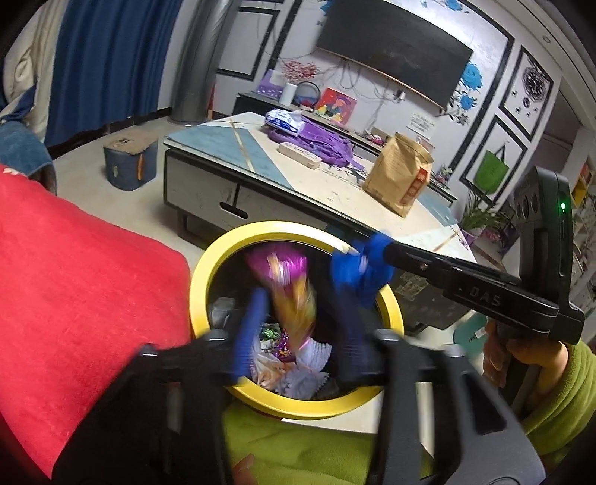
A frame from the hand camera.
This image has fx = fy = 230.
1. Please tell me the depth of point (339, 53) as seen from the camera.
Close to 5 feet.
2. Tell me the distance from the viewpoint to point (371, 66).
Approximately 5 feet.
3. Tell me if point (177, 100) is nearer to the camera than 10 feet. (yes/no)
Yes
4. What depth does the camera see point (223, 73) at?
The camera is 6 feet from point (223, 73).
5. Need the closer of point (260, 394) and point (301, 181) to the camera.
That would be point (260, 394).
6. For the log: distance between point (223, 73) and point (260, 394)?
~8 feet
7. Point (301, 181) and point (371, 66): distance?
About 5 feet.
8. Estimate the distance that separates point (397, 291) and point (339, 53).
Estimated: 6 feet.
